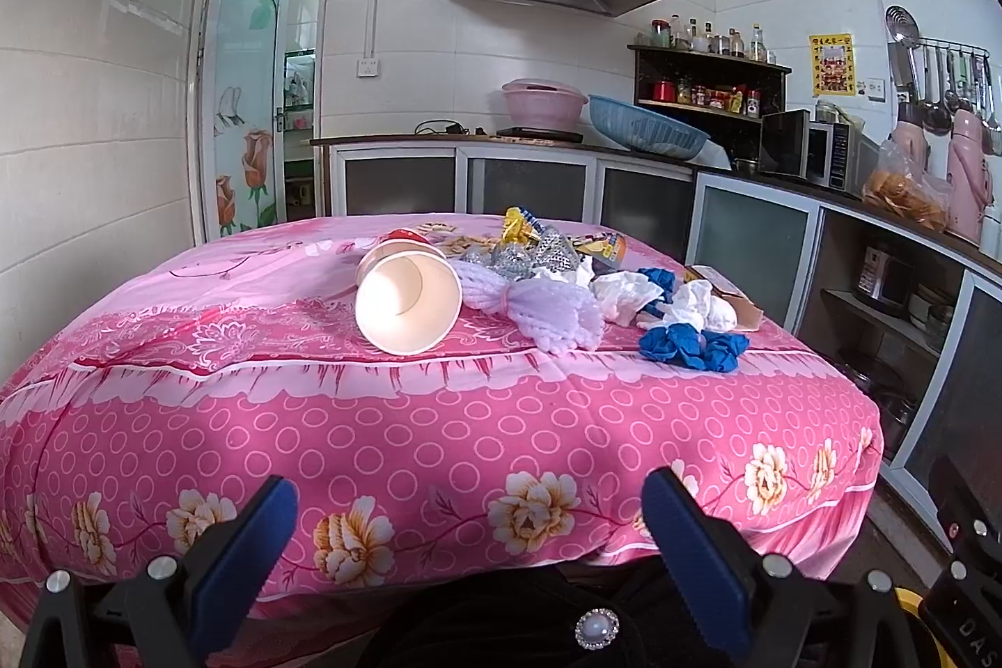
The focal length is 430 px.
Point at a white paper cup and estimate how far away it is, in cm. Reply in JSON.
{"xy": [409, 293], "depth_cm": 29.5}
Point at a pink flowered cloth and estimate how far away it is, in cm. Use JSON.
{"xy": [227, 368], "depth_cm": 26.4}
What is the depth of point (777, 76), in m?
1.28
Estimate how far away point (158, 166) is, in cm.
135.3
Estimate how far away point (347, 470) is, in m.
0.20
